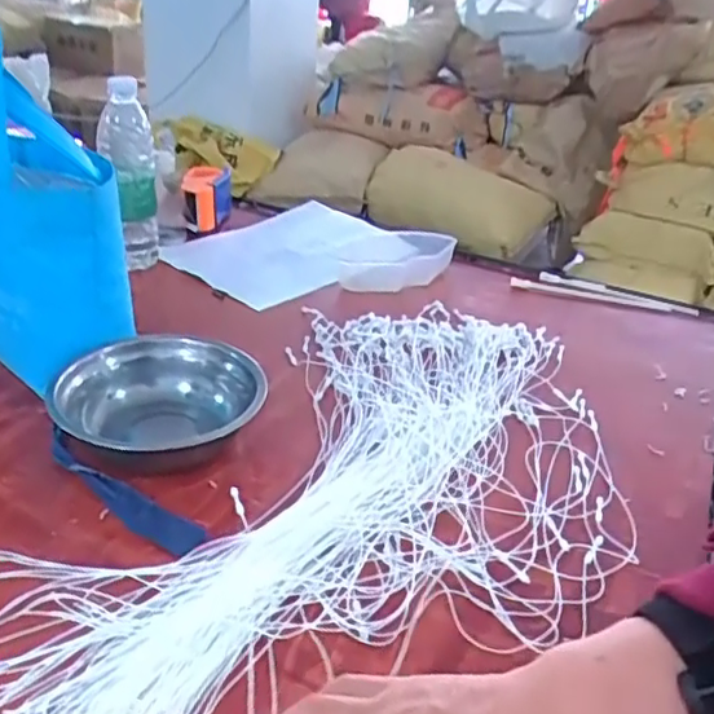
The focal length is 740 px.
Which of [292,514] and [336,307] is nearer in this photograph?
[292,514]

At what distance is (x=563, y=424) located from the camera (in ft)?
2.14

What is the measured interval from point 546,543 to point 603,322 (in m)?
0.41

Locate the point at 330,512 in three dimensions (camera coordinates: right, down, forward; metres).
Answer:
(-0.018, 0.108, 0.516)

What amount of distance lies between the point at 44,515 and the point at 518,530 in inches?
13.12

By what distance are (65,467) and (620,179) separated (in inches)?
93.00

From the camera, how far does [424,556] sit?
49.4 centimetres

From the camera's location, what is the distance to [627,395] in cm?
72.6

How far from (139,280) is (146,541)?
47.8cm

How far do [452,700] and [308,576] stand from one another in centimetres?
14.5

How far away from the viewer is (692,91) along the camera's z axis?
2.33 m

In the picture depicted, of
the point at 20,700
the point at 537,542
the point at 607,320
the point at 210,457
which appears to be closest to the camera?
the point at 20,700

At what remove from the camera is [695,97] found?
2.37 meters

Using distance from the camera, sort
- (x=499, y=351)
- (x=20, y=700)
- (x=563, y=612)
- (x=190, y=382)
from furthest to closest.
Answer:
(x=499, y=351)
(x=190, y=382)
(x=563, y=612)
(x=20, y=700)

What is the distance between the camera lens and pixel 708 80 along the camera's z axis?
7.494 ft

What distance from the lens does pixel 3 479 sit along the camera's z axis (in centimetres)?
54.8

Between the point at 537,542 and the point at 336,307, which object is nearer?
the point at 537,542

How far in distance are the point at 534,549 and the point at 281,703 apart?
207 millimetres

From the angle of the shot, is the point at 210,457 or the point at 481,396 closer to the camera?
the point at 210,457

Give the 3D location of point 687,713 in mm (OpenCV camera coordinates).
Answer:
(142, 153, 320)

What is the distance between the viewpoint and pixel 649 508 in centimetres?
56.9

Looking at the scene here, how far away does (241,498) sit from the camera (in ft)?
1.79

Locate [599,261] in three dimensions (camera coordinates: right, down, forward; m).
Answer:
(0.826, -0.324, 2.534)
